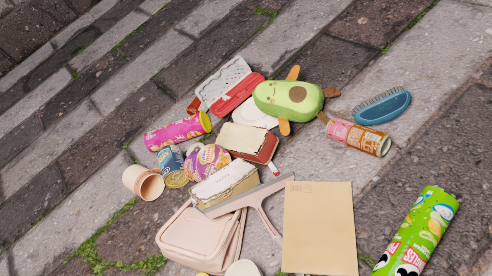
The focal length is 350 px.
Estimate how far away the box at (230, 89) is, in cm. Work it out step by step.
Edge pixels: (189, 114), (248, 65)
Real size parallel to the image plane ≈ 24.6 cm
Size in the image = √((248 - 189)² + (114 - 65)²) = 77 px
Depth = focal length · real size / size in the image = 350 · 24.6 / 77 = 111.8 cm
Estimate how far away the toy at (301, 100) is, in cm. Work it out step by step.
Edge pixels: (278, 124), (340, 92)
Real size parallel to the image plane ≈ 19.1 cm
Size in the image = √((340 - 278)² + (124 - 92)²) = 70 px
Depth = focal length · real size / size in the image = 350 · 19.1 / 70 = 95.5 cm
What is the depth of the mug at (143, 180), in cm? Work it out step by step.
Edge pixels: (126, 168), (161, 194)
Real size parallel to the image plane ≈ 12.9 cm
Size in the image = √((161 - 126)² + (194 - 168)²) = 44 px
Depth = focal length · real size / size in the image = 350 · 12.9 / 44 = 102.6 cm
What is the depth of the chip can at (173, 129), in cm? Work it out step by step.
Edge pixels: (144, 143), (210, 119)
Real size parallel to the image plane ≈ 22.2 cm
Size in the image = √((210 - 144)² + (143 - 119)²) = 70 px
Depth = focal length · real size / size in the image = 350 · 22.2 / 70 = 111.0 cm
